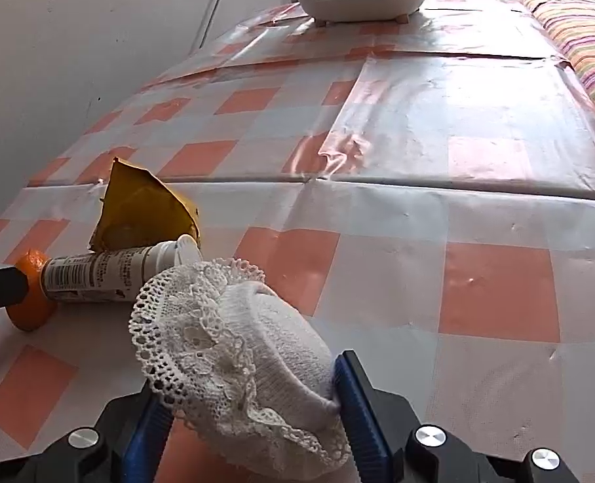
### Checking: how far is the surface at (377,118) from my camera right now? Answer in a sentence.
Seen from the camera, the surface at (377,118) lies at a depth of 12.1 inches.

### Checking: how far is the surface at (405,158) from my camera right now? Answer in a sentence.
Seen from the camera, the surface at (405,158) lies at a depth of 10.2 inches.

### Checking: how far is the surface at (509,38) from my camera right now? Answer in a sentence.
Seen from the camera, the surface at (509,38) lies at a depth of 16.2 inches.

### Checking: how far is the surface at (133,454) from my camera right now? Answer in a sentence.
Seen from the camera, the surface at (133,454) lies at a depth of 2.8 inches.

